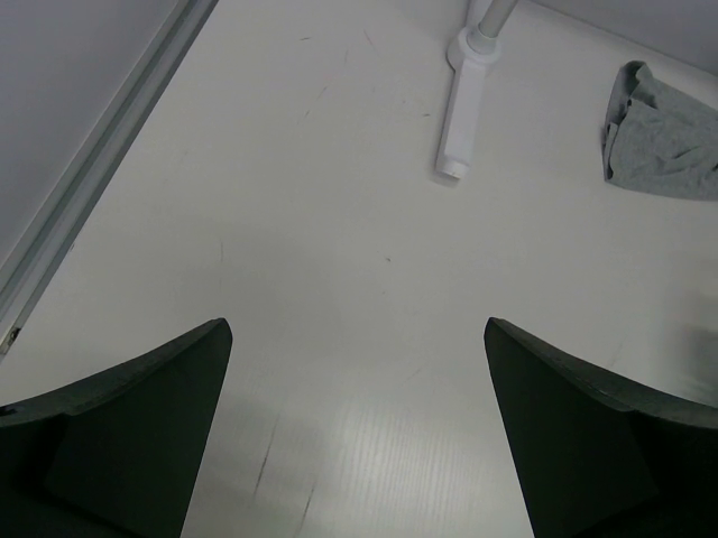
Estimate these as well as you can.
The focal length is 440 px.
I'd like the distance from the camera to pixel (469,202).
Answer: Around 458mm.
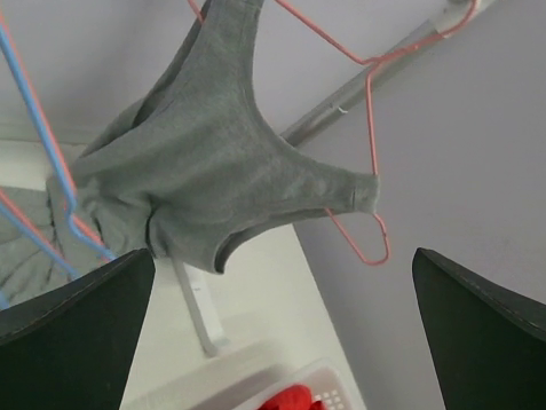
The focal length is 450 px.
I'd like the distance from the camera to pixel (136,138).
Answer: Around 517mm.
